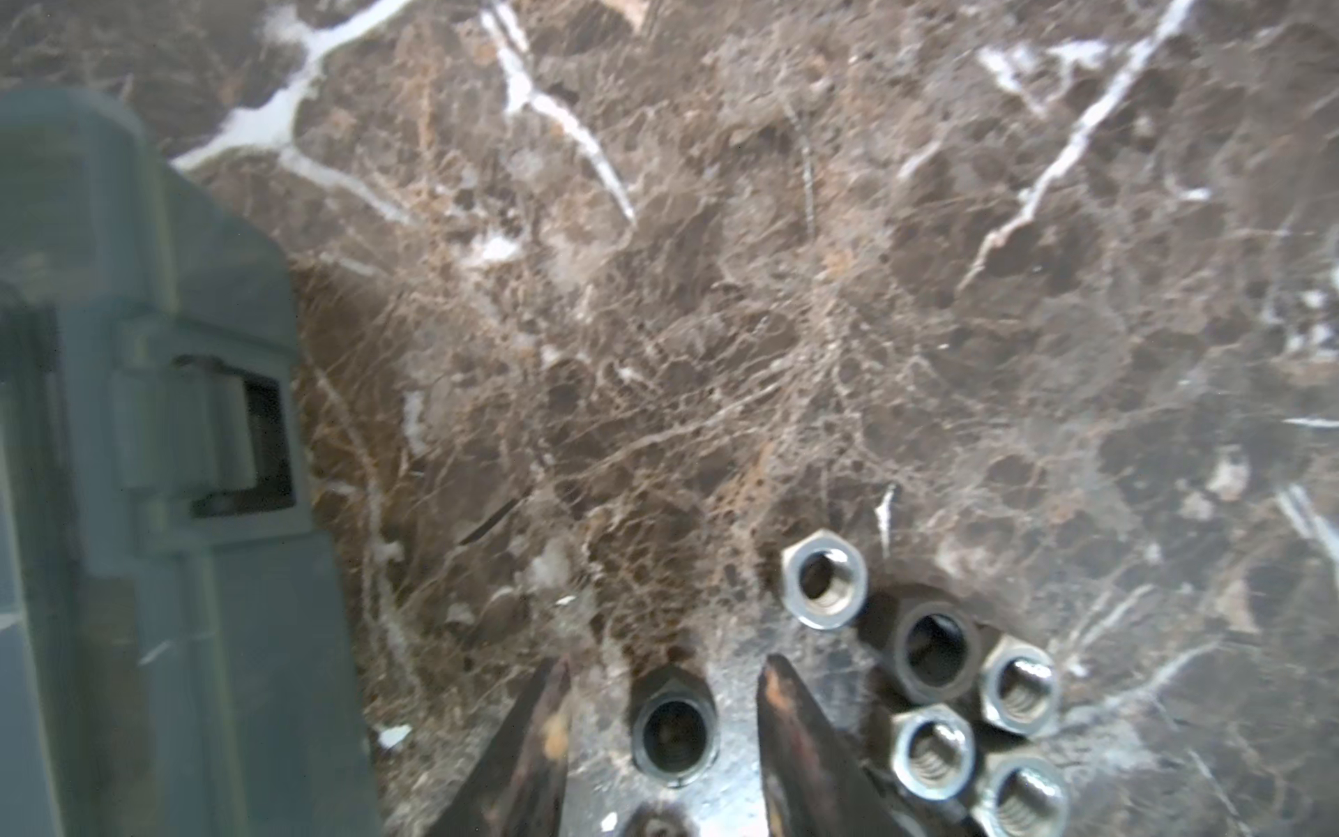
width of the silver nut at (825, 577): 2 cm
